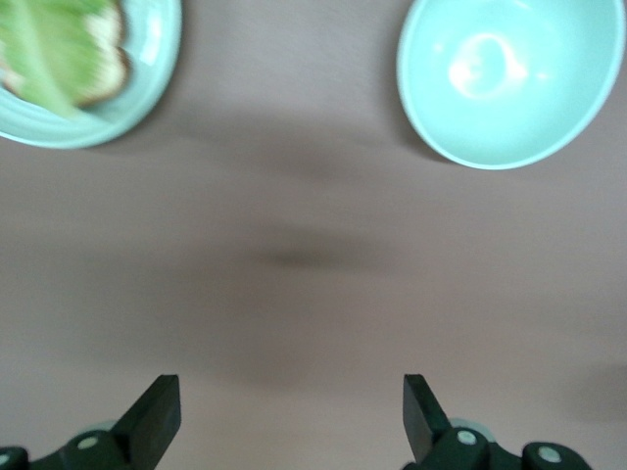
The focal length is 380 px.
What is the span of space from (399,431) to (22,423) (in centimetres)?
41.8

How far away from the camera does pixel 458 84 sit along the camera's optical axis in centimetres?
27.9

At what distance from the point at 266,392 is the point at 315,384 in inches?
2.09

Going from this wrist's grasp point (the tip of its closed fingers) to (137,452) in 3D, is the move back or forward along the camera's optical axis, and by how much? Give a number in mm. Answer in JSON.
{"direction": "back", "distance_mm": 49}

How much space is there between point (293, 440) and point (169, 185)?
310mm

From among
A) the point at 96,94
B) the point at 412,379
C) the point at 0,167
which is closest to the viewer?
the point at 412,379

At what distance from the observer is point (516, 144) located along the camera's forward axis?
270 millimetres

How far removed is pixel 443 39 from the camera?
0.265 meters

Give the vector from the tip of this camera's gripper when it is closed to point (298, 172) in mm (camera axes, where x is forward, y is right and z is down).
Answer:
(151, -5, -117)

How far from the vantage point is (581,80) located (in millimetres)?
251

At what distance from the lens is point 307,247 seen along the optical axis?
340 mm

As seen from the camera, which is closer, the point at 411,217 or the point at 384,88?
the point at 384,88

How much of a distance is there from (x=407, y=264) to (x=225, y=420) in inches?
10.38

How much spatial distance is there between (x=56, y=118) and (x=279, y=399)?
0.330 meters

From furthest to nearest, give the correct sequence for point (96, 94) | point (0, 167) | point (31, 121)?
1. point (0, 167)
2. point (31, 121)
3. point (96, 94)

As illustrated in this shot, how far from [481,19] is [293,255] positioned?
23.0cm

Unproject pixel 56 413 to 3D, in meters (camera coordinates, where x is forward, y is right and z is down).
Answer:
(0.412, -0.285, 0.191)

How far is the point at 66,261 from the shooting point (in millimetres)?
344

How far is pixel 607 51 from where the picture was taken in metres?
0.237

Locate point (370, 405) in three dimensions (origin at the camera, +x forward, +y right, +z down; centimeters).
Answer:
(41.0, 5.9, 18.0)

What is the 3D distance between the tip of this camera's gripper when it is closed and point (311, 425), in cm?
29.4

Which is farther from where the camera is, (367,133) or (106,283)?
(106,283)

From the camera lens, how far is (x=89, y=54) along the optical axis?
25.5cm

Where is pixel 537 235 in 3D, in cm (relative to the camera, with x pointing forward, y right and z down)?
(33.8, 19.8, -0.3)

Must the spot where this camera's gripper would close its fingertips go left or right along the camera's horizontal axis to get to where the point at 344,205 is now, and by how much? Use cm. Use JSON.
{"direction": "right", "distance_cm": 3.4}

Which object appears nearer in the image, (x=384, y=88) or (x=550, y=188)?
(x=384, y=88)

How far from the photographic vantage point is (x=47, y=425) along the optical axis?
1.371 ft
